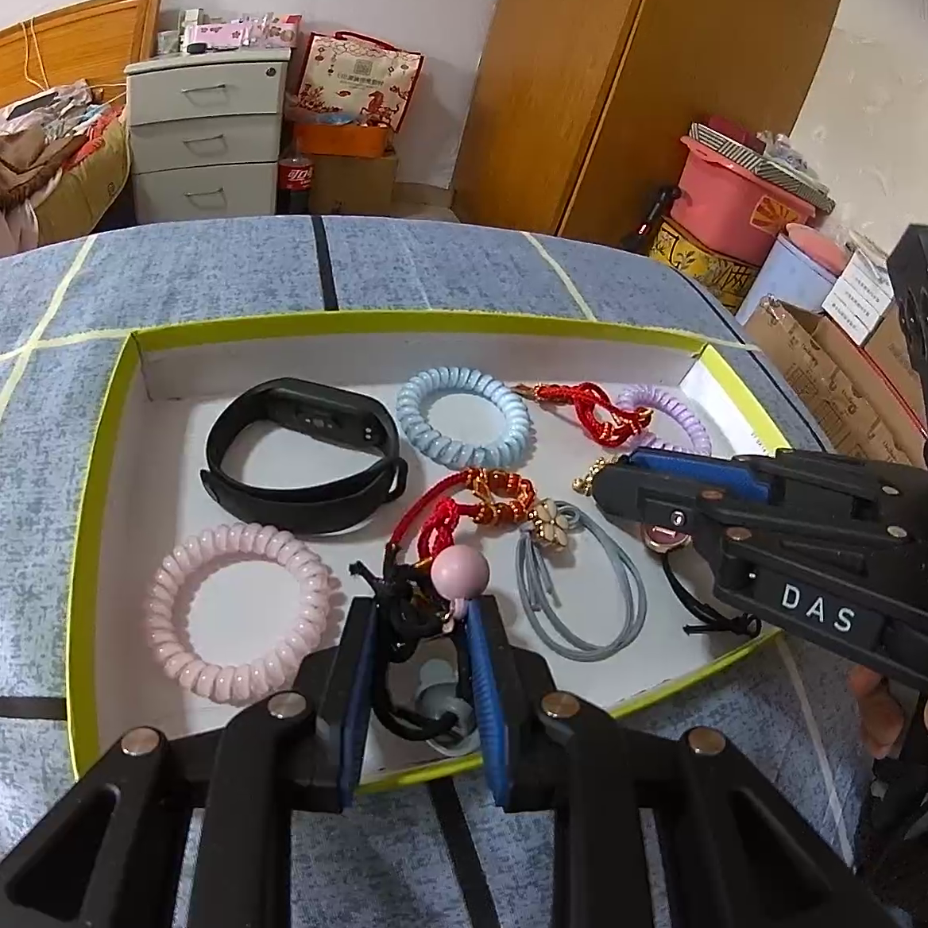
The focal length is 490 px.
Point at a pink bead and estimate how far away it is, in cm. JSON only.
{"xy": [460, 573], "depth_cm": 12.2}
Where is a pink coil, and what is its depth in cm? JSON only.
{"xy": [241, 623], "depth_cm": 12.7}
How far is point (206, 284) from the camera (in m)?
0.224
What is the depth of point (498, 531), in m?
0.163
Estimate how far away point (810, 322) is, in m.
0.624
